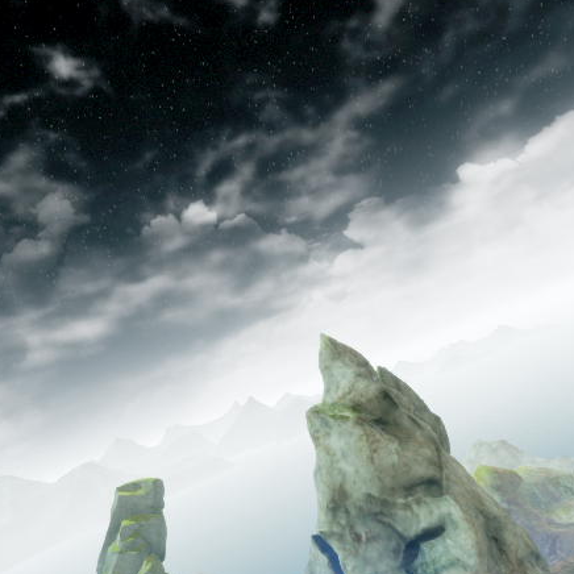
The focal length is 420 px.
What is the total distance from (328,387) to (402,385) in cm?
1415

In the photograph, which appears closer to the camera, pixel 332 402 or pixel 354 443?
pixel 354 443

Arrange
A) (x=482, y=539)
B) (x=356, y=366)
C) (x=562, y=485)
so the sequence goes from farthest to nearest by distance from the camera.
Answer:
(x=562, y=485)
(x=356, y=366)
(x=482, y=539)

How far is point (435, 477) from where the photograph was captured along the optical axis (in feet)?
131

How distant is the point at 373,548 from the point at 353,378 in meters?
14.2

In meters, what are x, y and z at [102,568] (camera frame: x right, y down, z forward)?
(-25.19, 38.37, 62.65)

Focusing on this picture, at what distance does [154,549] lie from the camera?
62.2 metres

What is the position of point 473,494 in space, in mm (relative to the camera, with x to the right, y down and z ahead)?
(16342, 18159, 39283)

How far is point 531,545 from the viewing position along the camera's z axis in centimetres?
3786

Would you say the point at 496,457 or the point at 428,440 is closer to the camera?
the point at 428,440

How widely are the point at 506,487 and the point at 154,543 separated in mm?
48621

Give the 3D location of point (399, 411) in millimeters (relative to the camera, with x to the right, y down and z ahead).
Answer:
(11136, 12333, 43245)

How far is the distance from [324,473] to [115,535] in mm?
38645

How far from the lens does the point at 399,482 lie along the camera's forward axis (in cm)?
3977

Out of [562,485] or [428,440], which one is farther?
[562,485]

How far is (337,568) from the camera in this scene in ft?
180

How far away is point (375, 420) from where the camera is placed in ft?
141

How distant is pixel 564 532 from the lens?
52.1 meters

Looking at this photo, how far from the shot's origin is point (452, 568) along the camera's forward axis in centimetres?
3510

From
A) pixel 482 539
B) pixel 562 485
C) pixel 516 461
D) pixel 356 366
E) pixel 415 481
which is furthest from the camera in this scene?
pixel 516 461

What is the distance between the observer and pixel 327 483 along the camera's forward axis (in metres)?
41.8

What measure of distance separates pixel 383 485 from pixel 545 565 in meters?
14.2

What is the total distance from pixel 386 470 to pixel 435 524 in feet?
17.3
